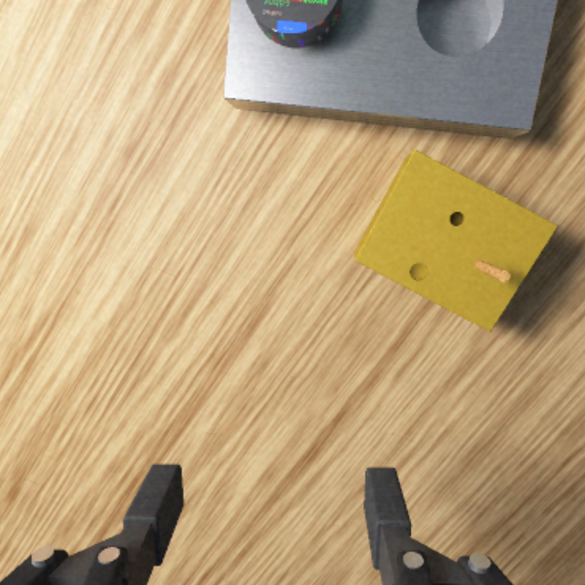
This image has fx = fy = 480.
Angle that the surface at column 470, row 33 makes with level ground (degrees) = 0
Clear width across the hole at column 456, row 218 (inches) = 0.3
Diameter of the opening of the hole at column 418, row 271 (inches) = 0.4
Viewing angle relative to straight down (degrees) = 12
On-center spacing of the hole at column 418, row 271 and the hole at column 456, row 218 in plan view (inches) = 1.3
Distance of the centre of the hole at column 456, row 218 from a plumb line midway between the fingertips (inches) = 4.2
